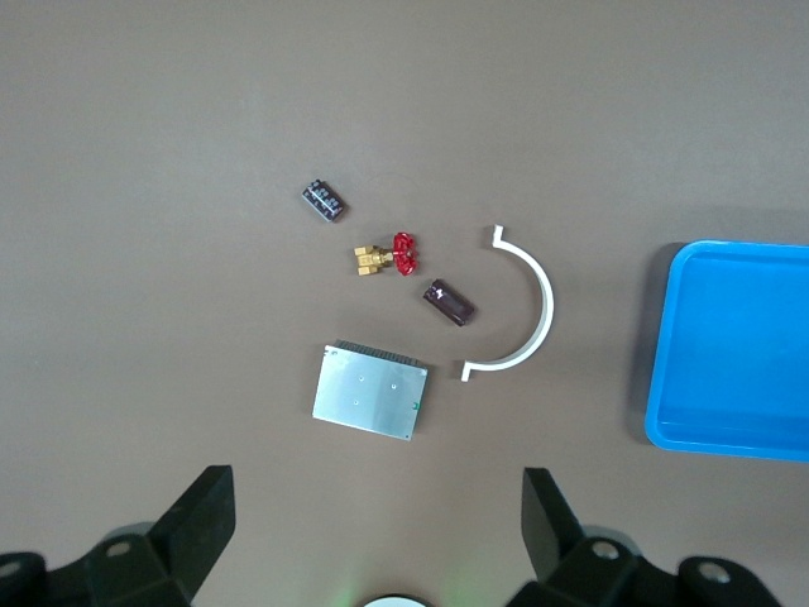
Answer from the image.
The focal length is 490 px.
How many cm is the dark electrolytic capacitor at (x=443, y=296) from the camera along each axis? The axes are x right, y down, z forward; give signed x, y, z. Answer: [4.2, -1.5, 59.9]
